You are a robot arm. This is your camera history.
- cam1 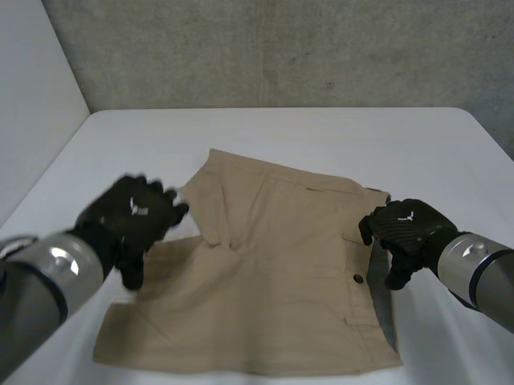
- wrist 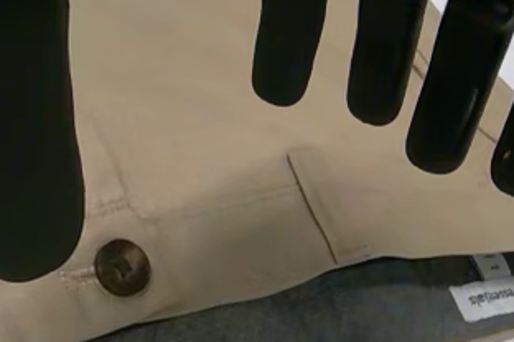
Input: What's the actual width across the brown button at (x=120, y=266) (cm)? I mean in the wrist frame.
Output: That'd be about 1.8 cm.
